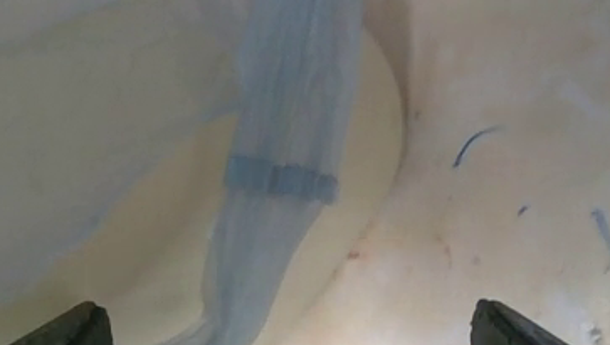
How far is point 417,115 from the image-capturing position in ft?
0.833

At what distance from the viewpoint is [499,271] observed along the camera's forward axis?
238 mm

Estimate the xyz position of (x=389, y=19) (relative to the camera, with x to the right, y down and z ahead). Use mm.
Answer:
(30, -53, 260)

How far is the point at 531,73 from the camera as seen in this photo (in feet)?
0.758

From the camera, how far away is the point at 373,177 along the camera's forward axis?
0.806ft

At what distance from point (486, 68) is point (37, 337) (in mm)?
171

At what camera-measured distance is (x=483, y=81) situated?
240 millimetres

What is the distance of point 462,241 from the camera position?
24.5 centimetres

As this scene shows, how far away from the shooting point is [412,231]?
0.256 meters

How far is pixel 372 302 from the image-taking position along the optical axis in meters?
0.265

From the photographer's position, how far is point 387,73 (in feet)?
0.821

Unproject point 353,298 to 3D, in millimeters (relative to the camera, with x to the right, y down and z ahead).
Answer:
(18, 47, 270)

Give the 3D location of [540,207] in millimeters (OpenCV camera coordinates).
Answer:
(75, 11, 230)

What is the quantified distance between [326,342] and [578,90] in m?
0.130
